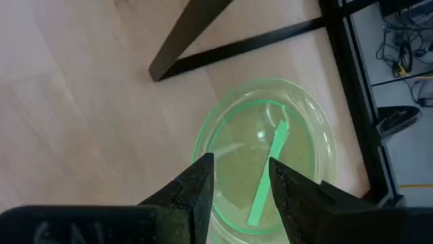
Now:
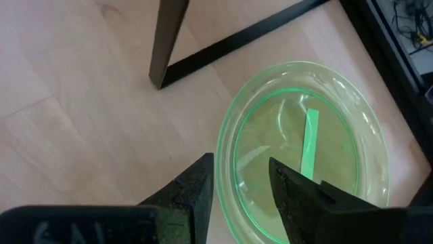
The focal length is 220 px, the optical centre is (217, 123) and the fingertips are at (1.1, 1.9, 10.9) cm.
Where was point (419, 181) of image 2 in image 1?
[359, 195]
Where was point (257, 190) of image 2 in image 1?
[225, 182]
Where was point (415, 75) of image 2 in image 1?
[372, 107]
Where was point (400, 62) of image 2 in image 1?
[363, 94]
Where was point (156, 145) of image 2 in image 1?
[145, 130]
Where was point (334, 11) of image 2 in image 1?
[321, 39]
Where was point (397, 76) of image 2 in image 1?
[359, 105]
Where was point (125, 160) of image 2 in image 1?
[116, 139]
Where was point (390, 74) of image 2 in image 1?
[354, 102]
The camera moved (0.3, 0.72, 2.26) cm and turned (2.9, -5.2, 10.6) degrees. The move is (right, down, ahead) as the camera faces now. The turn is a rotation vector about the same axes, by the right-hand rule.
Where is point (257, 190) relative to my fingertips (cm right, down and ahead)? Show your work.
Match in image 1: (225, 182)
Lens distortion: small
Corrected for the turn = (225, 182) rotated by (-2.9, 5.2, -10.6) degrees = (257, 190)
Parallax in x = 257 − 257 = 0 px, too small to triangulate
Estimated depth ≈ 15.3 cm
Right of the camera = (x − centre x) × depth / focal length = (257 − 217) × 15.3 / 220 = 2.8 cm
Down from the camera = (y − centre y) × depth / focal length = (190 − 123) × 15.3 / 220 = 4.7 cm
Offset = (right, down, depth) − fingertips = (2.8, 4.7, 15.3) − (1.1, 1.9, 10.9) = (1.7, 2.8, 4.4) cm
Would closing now pinch that exact spot? no
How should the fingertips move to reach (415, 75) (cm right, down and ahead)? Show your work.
Match in image 1: (372, 107)
Lens distortion: small
Corrected for the turn = (372, 107) rotated by (-2.9, 5.2, -10.6) degrees = (398, 85)
Parallax in x = 398 − 415 = -17 px
Pixels from centre = 398 − 217 = 181 px
Depth = (focal length × move right − pixels from centre × move ahead) / parallax = (220 × 0.3 − 181 × 2.26) / (-17) = (66 − 409.06) / (-17) = -343.06 / (-17) = 20.2 cm
Right of the camera = (x − centre x) × depth / focal length = (415 − 217) × 20.2 / 220 = 18.2 cm
Down from the camera = (y − centre y) × depth / focal length = (75 − 123) × 20.2 / 220 = -4.4 cm
Offset = (right, down, depth) − fingertips = (18.2, -4.4, 20.2) − (1.1, 1.9, 10.9) = (17.1, -6.3, 9.3) cm
Would closing now pinch that exact spot? no
